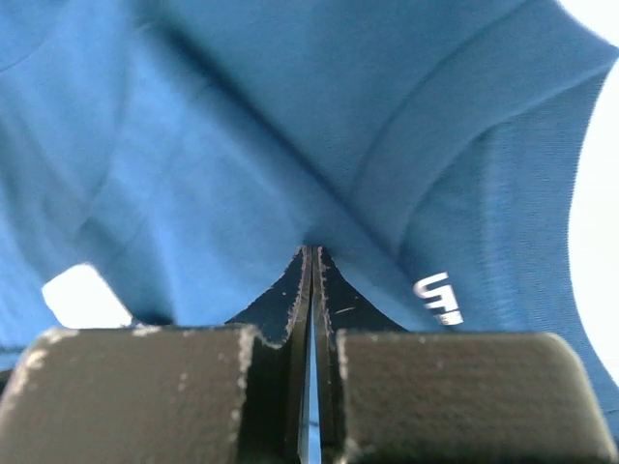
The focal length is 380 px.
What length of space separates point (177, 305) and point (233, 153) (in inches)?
3.57

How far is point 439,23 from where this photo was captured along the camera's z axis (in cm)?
10.6

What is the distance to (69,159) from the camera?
0.17 meters

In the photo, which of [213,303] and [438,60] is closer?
[438,60]

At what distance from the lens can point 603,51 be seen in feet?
0.32

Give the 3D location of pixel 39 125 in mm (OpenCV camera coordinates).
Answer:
(-122, -51, 166)

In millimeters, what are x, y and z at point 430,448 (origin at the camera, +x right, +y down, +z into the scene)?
(9, 16, 30)

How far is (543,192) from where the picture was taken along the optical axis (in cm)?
12.0

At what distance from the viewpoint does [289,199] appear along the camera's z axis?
144mm

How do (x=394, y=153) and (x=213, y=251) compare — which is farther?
(x=213, y=251)

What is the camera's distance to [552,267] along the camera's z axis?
0.426 ft

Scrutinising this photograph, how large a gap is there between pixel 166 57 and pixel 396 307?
0.425 feet

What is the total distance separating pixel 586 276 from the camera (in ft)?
0.42

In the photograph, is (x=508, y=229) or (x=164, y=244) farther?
(x=164, y=244)

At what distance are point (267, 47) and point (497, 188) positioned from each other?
89 millimetres

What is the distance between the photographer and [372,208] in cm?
13.9

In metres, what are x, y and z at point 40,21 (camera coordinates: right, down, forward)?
(-0.105, -0.084, 0.143)

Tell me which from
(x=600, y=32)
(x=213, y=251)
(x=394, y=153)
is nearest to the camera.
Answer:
(x=600, y=32)

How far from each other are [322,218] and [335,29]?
64mm

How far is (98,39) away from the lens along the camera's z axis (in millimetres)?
141

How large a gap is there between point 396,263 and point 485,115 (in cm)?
6.2

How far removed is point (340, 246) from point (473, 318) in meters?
0.06

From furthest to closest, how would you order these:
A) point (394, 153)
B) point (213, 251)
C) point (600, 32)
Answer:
point (213, 251), point (394, 153), point (600, 32)
